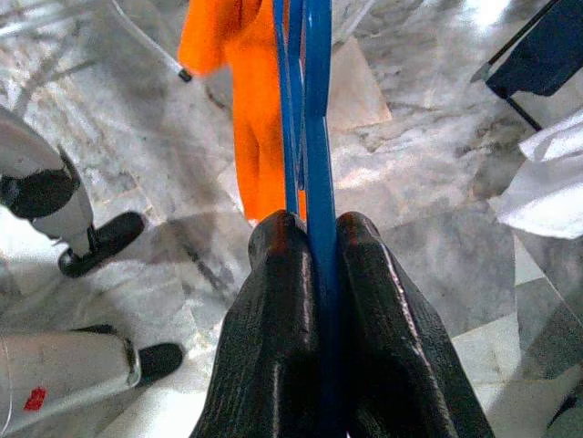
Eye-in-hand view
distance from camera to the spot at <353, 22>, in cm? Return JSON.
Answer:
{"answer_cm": 101.9}
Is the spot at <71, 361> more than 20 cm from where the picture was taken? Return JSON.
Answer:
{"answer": true}
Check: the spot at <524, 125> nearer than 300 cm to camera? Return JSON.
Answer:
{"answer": true}
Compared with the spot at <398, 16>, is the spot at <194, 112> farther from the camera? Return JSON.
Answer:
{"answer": false}
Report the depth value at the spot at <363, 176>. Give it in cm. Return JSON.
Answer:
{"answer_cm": 94.8}
